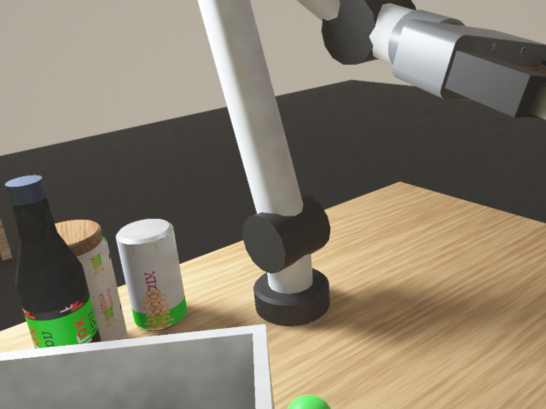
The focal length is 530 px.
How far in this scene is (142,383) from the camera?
0.424 metres

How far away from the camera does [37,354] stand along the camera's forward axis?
1.350 ft

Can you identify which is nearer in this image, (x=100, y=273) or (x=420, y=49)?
(x=420, y=49)

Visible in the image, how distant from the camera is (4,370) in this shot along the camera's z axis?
41.2 cm

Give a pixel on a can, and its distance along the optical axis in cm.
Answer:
[152,273], 60.7 cm

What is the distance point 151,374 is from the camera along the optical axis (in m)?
0.422

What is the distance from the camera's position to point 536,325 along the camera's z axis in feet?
1.913

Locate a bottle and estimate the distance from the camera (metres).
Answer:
[49, 273], 0.472 metres

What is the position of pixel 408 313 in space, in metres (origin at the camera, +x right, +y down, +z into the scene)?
(0.159, 0.129, 0.625)

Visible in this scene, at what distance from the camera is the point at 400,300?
0.654 m

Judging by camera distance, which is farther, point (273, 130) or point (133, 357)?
point (273, 130)

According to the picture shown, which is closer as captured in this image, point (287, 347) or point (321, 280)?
point (287, 347)

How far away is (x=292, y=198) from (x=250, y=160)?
0.208 ft

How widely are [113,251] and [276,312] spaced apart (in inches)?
80.53

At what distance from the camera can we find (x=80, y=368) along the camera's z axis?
41.6 centimetres

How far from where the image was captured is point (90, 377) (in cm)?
42.0

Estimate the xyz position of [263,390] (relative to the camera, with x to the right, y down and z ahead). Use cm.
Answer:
(-0.7, 12.4, 35.2)

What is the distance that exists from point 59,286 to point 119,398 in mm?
117

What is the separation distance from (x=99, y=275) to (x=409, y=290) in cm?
37.4
